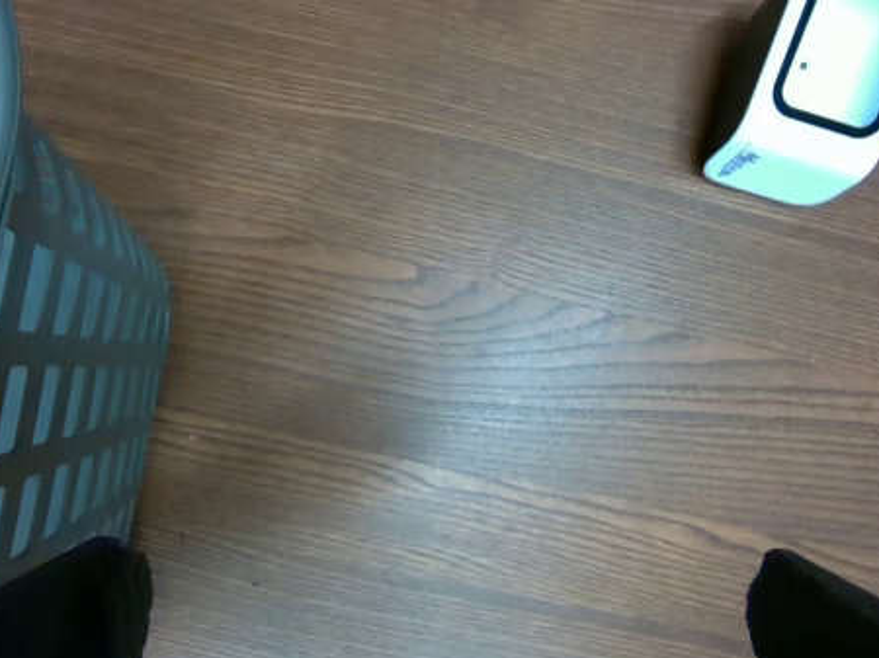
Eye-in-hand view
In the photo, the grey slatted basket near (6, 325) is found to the left of the gripper.
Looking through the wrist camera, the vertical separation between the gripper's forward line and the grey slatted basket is 0.3 centimeters up.
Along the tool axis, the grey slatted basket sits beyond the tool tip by 8.8 centimeters.
